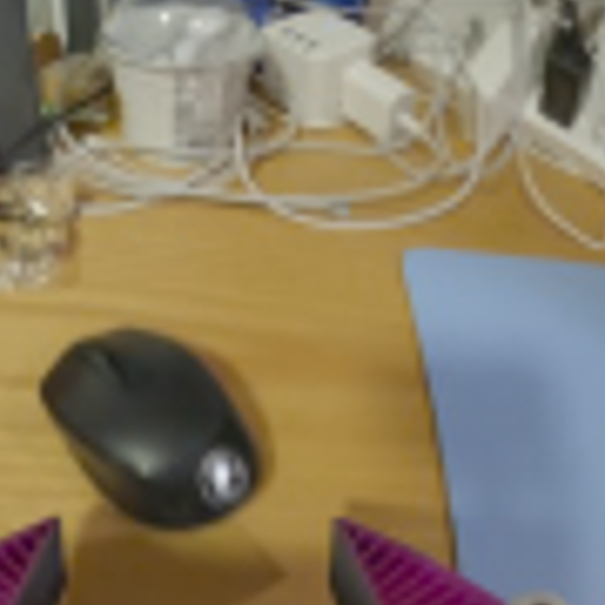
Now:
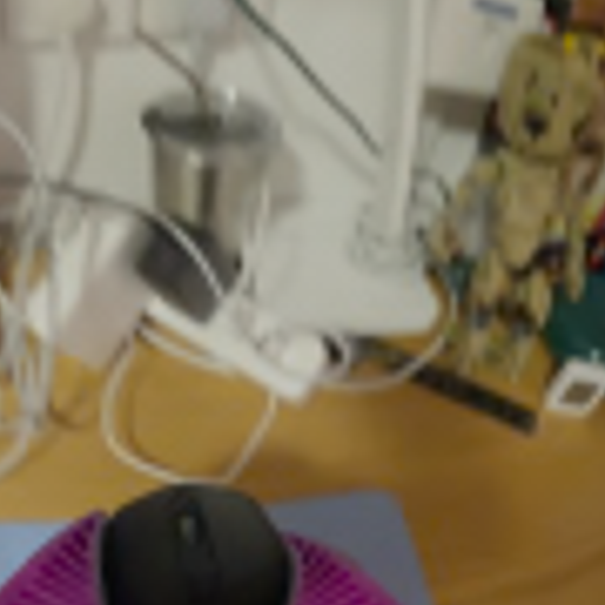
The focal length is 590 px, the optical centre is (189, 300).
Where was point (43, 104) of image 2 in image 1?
out of view
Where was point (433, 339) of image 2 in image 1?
out of view
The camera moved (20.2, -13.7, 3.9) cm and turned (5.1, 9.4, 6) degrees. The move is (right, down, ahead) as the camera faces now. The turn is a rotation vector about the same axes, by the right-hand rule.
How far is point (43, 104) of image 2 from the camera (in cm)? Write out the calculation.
Match in image 1: out of view, so can't triangulate
Estimated depth ≈ 41.2 cm
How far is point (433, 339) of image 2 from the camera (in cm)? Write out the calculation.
Match in image 1: out of view, so can't triangulate
Estimated depth ≈ 41.6 cm
